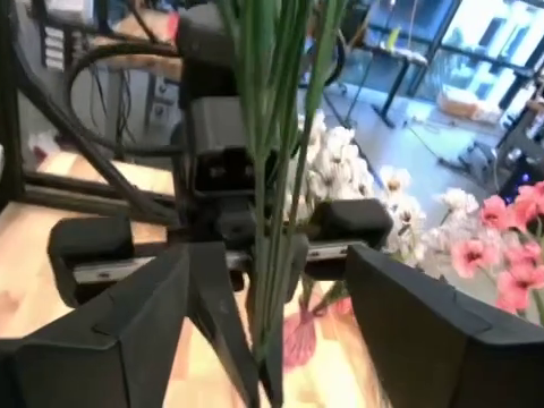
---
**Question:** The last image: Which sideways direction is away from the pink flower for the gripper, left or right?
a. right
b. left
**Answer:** b

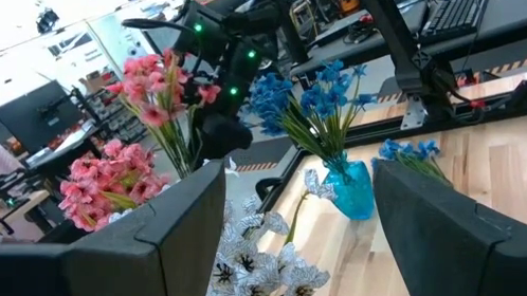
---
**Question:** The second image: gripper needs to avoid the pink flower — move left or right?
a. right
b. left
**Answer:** a

